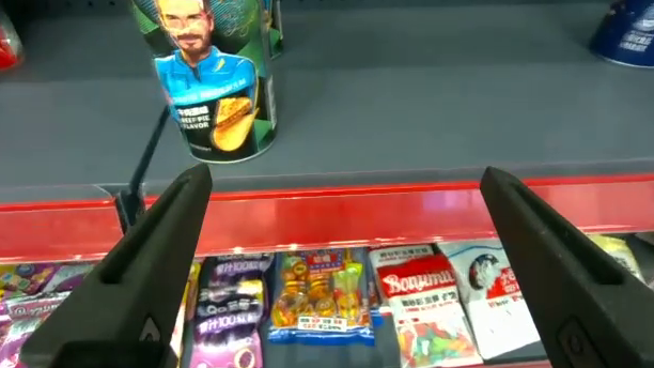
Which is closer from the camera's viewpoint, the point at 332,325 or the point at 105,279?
the point at 105,279

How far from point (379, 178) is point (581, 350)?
5.86 inches

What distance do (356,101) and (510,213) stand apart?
0.189 metres

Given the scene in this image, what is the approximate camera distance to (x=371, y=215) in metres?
0.219

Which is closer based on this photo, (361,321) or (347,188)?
(347,188)

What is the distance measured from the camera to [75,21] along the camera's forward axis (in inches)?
14.78

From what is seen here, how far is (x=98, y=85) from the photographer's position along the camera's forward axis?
0.954 feet

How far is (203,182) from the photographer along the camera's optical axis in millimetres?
118

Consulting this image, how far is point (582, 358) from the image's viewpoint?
0.075 meters

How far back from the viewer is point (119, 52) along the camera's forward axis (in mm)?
329

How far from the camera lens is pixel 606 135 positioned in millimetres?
249

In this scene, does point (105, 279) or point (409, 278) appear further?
point (409, 278)

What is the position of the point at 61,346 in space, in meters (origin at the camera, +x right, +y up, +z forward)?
(-0.048, -0.029, 0.061)

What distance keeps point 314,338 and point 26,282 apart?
0.499 metres

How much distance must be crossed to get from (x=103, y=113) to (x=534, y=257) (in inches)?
11.43

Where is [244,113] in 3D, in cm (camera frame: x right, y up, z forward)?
(-4.9, 4.1, 20.7)

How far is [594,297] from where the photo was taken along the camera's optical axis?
72 millimetres

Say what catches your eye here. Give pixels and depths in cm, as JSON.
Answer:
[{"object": "green-patterned can", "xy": [211, 80], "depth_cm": 18.9}]
